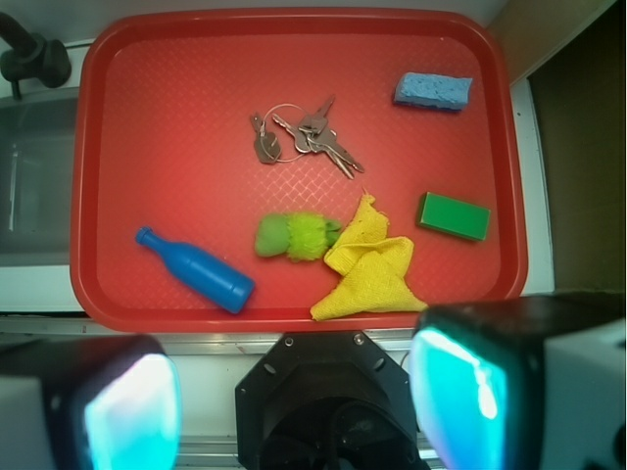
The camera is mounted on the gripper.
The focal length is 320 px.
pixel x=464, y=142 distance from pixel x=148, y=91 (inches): 13.2
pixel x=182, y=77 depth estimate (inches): 13.0
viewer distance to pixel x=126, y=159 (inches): 12.7
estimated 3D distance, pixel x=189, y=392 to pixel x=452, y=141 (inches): 14.4
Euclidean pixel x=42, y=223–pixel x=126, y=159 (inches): 4.7
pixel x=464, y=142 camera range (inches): 13.0
